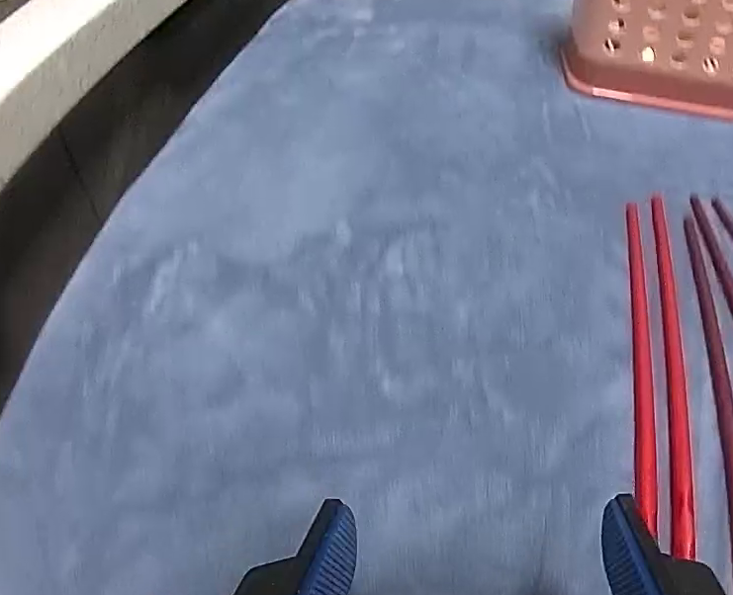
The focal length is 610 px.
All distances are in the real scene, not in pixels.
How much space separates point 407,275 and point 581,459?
0.10 meters

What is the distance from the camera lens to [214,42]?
1.594 feet

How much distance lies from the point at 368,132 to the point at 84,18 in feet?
0.65

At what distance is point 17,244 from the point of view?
308mm

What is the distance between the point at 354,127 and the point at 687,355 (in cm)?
19.8

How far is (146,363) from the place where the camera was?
0.23m

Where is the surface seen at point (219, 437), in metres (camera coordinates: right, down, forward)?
(-0.053, 0.048, 0.206)

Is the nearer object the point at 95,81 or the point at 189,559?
the point at 189,559

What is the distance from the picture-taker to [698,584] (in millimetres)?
76

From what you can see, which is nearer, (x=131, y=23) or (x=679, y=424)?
(x=679, y=424)

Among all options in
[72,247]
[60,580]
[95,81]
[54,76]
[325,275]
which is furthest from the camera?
[72,247]

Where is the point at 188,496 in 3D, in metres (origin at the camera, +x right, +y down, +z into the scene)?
(-0.062, 0.065, 0.193)

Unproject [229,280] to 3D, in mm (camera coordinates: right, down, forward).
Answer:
(-58, -8, 251)

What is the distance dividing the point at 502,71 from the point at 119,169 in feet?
0.87

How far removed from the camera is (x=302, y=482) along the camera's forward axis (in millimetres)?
192

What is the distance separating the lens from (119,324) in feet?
0.80

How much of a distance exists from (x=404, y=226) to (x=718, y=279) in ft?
0.45

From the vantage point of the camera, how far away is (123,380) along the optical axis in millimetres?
227

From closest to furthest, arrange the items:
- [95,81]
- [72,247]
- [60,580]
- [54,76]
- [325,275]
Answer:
1. [60,580]
2. [325,275]
3. [54,76]
4. [95,81]
5. [72,247]

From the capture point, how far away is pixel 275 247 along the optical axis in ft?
0.85

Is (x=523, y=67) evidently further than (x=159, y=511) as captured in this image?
Yes

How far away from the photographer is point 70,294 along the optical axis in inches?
10.22

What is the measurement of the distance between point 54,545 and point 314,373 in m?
0.12
